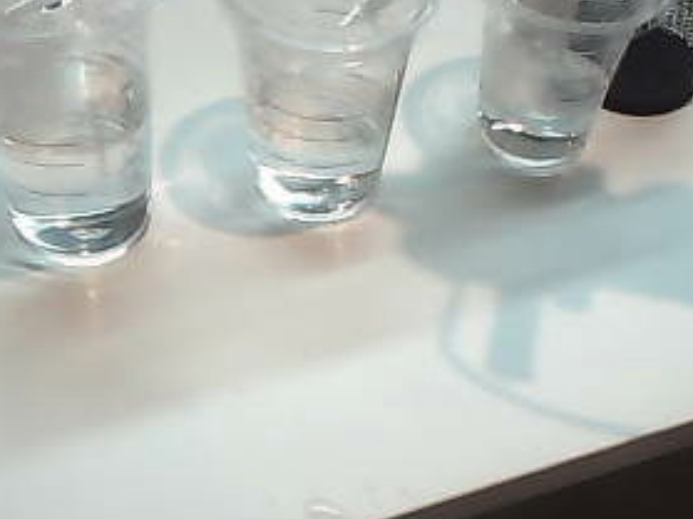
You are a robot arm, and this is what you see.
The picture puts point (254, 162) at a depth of 22.0 in.
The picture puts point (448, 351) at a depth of 20.4 in.
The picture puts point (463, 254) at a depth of 22.0 in.
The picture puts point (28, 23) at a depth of 16.7 in.
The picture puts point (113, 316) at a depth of 20.5 in.
